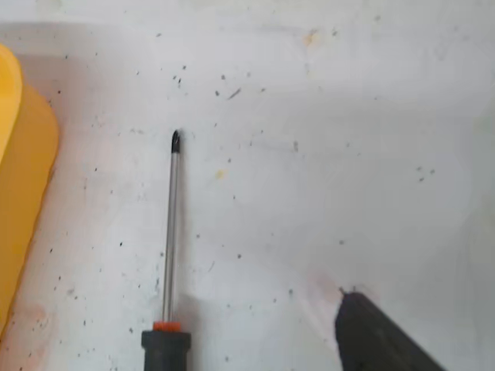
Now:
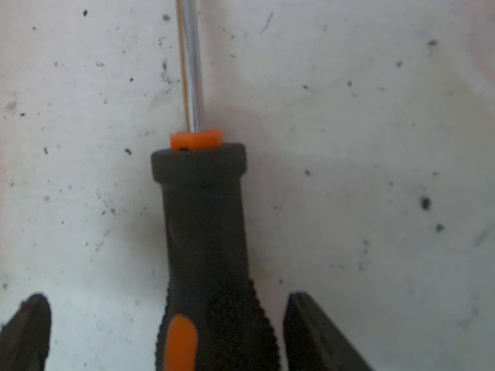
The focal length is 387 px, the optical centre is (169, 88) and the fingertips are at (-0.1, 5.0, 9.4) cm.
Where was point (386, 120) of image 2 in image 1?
[268, 332]
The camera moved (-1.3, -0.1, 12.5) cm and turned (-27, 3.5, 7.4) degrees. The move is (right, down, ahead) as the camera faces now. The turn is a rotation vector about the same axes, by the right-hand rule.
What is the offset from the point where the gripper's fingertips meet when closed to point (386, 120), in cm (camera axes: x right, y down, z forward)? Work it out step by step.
Same point in image 1: (268, 332)
Lens distortion: small
Without the rotation = (268, 332) rotated by (27, -3.5, -7.4) degrees = (245, 112)
Parallax in x = 245 - 386 = -141 px
Pixels from centre = 245 - 169 = 76 px
Depth = (focal length × move right - pixels from centre × move ahead) / parallax = (387 × (-1.3) - 76 × 12.5) / (-141) = (-503.1 - 950) / (-141) = -1453.1 / (-141) = 10.3 cm
Right of the camera = (x - centre x) × depth / focal length = (386 - 169) × 10.3 / 387 = 5.8 cm
Down from the camera = (y - centre y) × depth / focal length = (120 - 88) × 10.3 / 387 = 0.9 cm
Offset = (right, down, depth) - fingertips = (5.8, 0.9, 10.3) - (-0.1, 5.0, 9.4) = (5.9, -4.1, 0.9) cm
Would closing now pinch that exact spot? no
